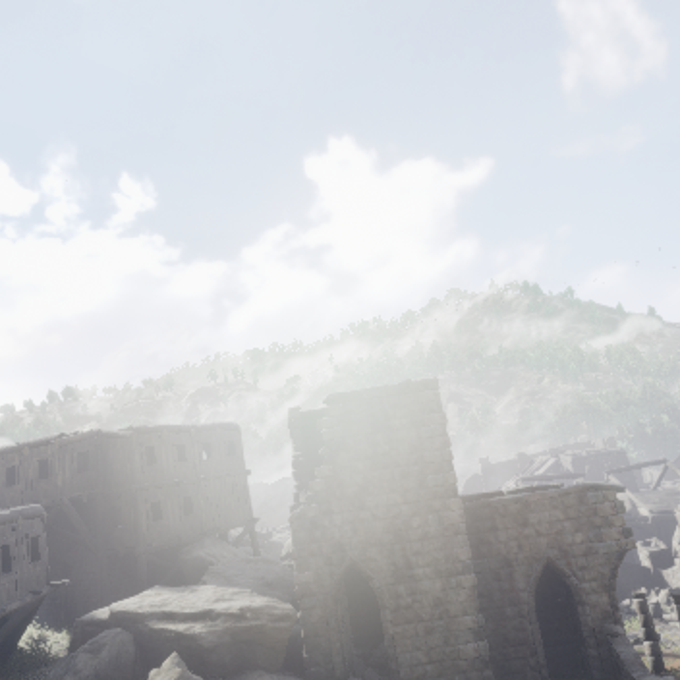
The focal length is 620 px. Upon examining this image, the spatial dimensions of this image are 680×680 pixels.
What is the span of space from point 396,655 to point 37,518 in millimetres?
14629

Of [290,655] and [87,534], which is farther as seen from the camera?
[87,534]

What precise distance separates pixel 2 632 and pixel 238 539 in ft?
50.4

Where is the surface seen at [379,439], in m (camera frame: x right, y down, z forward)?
(1.42, 3.58, 22.50)

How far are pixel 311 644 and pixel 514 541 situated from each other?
787 centimetres

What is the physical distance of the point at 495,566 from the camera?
74.3ft

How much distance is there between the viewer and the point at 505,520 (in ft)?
75.2

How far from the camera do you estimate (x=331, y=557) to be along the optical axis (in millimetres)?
21825

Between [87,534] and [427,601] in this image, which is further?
[87,534]

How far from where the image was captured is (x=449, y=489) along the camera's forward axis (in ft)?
72.4

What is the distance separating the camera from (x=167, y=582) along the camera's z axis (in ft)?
102

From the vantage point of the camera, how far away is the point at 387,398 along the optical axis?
22.8 meters

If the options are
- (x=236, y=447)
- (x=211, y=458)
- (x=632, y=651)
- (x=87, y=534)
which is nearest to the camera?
(x=632, y=651)

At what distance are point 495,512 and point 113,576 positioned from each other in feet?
63.2

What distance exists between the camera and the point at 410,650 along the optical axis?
2121 centimetres

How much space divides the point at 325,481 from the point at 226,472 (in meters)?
16.3

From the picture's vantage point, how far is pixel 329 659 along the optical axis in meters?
21.2

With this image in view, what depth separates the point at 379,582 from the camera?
21616 millimetres

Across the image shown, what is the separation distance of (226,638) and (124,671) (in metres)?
3.27

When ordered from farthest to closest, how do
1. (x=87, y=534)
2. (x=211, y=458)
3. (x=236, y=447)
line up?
(x=236, y=447), (x=211, y=458), (x=87, y=534)

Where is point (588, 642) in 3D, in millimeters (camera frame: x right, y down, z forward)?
(8559, 10414, 22179)

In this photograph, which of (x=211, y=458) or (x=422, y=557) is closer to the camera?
(x=422, y=557)

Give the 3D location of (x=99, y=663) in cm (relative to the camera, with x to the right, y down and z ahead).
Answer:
(-730, 981, 1958)
